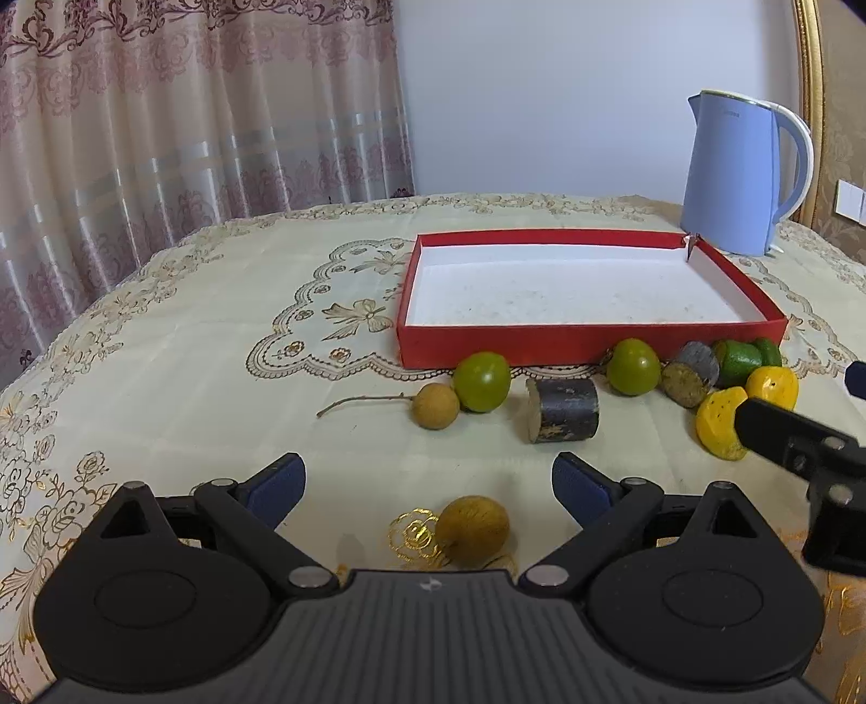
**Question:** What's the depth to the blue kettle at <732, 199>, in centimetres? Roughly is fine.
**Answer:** 41

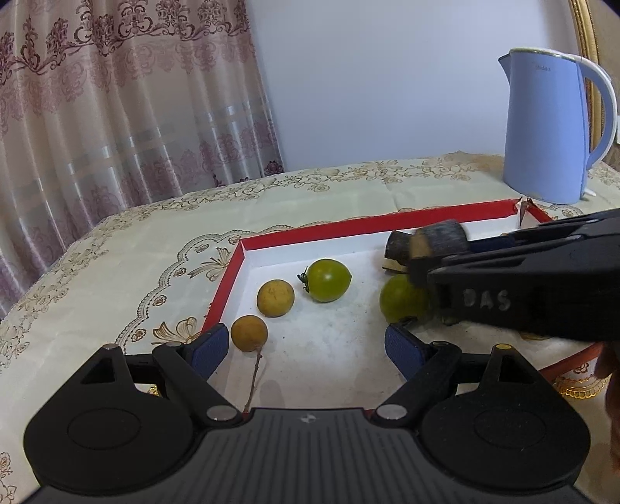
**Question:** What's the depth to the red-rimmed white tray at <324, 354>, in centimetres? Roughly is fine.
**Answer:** 19

